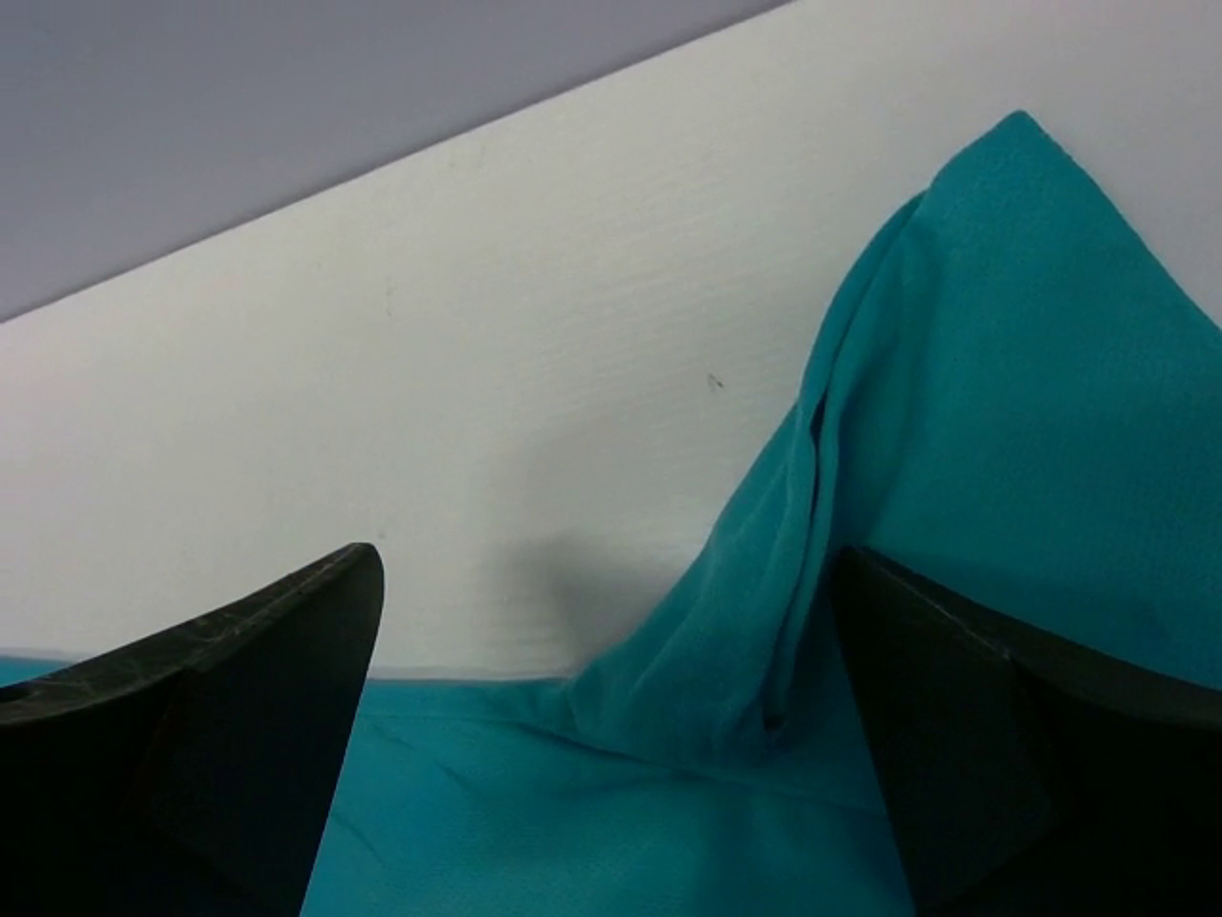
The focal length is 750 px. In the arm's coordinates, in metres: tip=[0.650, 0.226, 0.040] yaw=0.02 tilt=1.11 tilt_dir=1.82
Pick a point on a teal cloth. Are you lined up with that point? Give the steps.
Teal cloth: pixel (1003, 425)
Spot straight below the gripper: (635, 556)
Error right in the image ~ 0.075 m
Error up in the image ~ 0.022 m
Image right, in the arm's axes = (cos(yaw), sin(yaw)) = (cos(0.02), sin(0.02)) = (1.000, 0.020)
Image up, in the arm's axes = (-sin(yaw), cos(yaw)) = (-0.020, 1.000)
Move = error right * image right + error up * image up = 0.075 * (1.000, 0.020) + 0.022 * (-0.020, 1.000) = (0.075, 0.024) m
Target = tip + move = (0.650, 0.226) + (0.075, 0.024) = (0.725, 0.250) m
Distance to move = sqrt(0.075**2 + 0.024**2) = 0.079 m
Lined up (within 0.02 m)? 0.079 >= 0.02, so no
